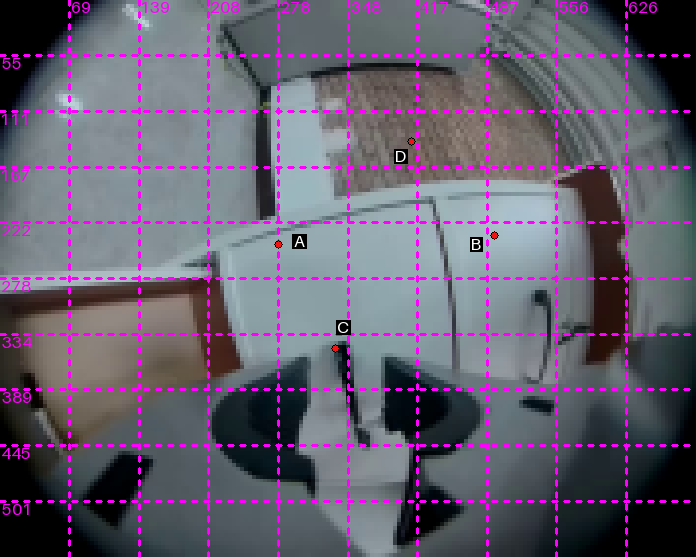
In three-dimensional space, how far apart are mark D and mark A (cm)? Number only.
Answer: 90.2
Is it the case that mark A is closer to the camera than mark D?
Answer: Yes.
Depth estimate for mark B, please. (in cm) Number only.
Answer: 10.5
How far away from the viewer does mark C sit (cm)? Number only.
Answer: 11.8
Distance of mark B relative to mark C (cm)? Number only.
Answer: 15.6
